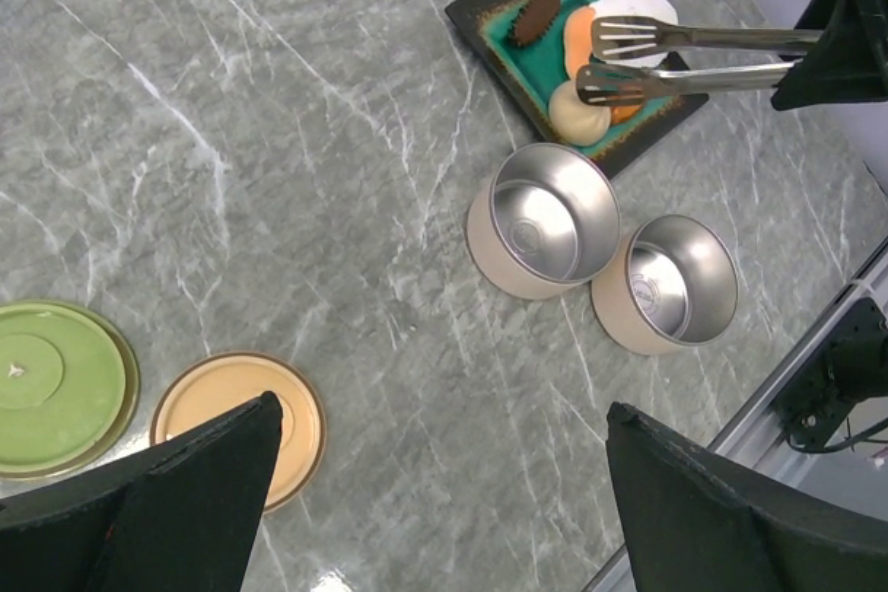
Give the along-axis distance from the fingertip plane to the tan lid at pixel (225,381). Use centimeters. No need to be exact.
15
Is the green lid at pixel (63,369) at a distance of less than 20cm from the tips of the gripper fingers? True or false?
False.
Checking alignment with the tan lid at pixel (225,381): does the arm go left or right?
left
